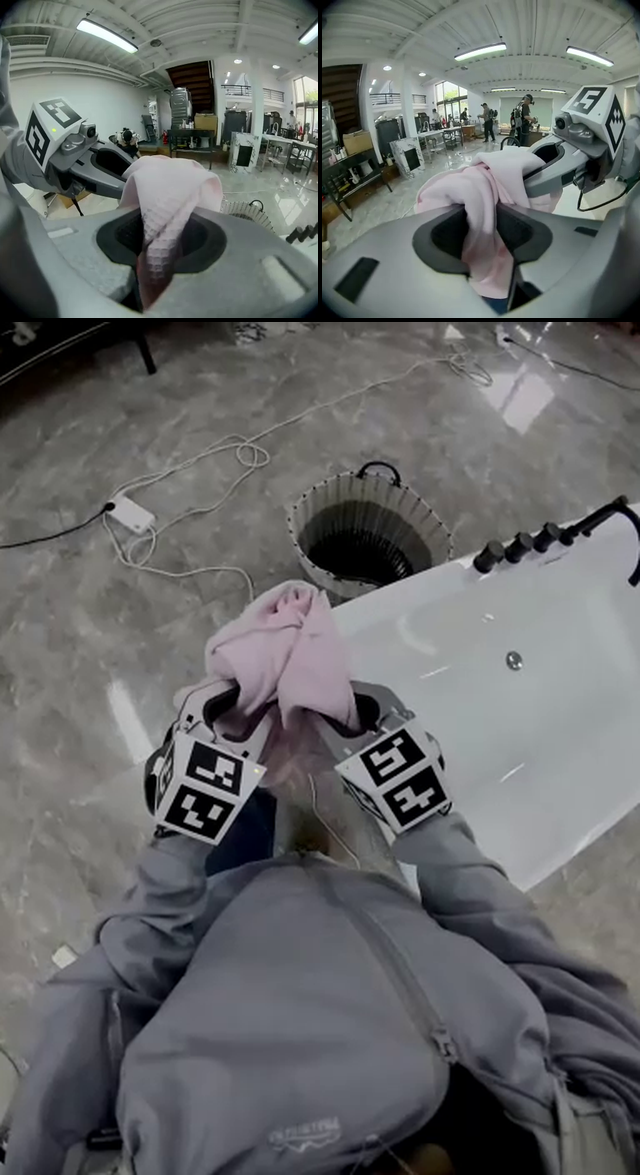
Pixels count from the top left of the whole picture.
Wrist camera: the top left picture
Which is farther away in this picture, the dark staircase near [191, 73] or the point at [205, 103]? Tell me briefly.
The point at [205, 103], I'd say.
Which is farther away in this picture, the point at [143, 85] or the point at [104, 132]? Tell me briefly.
The point at [143, 85], I'd say.
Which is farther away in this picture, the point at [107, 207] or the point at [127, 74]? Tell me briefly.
The point at [127, 74], I'd say.
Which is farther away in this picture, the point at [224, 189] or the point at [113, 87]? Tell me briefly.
The point at [113, 87], I'd say.
